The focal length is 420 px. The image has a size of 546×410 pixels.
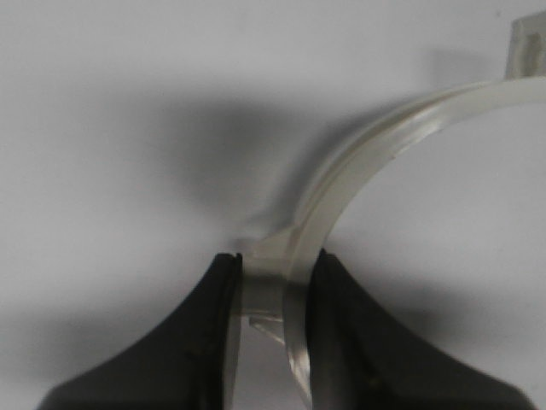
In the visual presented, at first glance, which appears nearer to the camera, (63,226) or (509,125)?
(63,226)

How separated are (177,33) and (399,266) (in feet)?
0.369

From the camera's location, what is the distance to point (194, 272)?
142 millimetres

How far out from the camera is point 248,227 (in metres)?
0.145

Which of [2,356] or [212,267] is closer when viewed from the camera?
[212,267]

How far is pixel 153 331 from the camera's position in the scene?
0.079 m

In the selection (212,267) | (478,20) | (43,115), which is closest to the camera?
(212,267)

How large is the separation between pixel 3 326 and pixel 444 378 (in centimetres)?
13.2

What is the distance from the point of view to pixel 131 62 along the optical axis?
0.445 ft

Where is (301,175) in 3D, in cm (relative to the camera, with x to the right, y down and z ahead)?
(1.0, -0.4, 14.7)

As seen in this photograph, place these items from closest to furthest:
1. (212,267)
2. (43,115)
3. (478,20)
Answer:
(212,267)
(43,115)
(478,20)

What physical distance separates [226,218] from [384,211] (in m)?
0.057

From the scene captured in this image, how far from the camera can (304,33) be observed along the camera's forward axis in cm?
14.4

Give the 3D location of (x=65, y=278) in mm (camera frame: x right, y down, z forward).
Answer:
(-67, 30, 136)

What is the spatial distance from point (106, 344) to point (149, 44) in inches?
3.90

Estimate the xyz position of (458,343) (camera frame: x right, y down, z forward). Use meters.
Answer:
(0.070, 0.060, 0.160)

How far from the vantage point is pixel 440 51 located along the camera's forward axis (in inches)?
6.00

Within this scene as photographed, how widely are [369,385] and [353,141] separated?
0.290ft

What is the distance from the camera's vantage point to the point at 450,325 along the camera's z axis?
0.159 m

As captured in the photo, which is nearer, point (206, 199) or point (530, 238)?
point (206, 199)

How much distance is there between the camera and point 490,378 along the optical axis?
0.213 feet

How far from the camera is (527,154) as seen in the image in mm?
160

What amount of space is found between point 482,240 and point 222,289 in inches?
4.36
